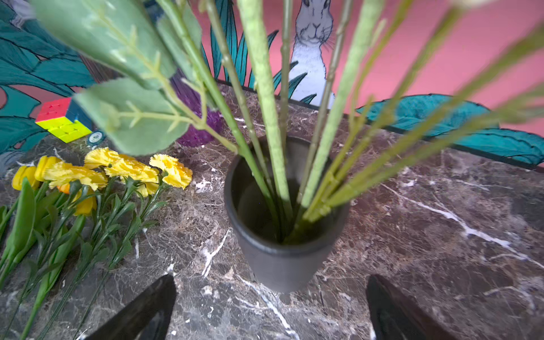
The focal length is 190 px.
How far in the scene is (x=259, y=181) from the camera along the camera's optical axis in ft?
0.403

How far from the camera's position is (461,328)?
0.239 m

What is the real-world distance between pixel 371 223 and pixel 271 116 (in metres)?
0.285

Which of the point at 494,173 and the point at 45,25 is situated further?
the point at 494,173

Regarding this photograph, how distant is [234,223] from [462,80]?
1.398ft

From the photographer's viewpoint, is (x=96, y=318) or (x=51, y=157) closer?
(x=96, y=318)

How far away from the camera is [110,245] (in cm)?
29.6

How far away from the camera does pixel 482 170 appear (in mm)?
335

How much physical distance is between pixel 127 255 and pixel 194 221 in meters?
0.110

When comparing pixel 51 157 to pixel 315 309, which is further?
pixel 51 157

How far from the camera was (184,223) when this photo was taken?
0.317 meters

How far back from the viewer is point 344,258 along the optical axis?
282mm

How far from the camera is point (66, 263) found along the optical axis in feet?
0.972

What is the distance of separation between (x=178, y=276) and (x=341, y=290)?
0.772ft

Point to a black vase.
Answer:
(279, 259)

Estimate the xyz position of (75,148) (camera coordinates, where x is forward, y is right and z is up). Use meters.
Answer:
(0.401, -0.410, 0.052)

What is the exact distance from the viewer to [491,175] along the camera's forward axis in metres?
0.330

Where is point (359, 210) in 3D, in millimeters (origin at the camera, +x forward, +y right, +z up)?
(313, 149, -56)
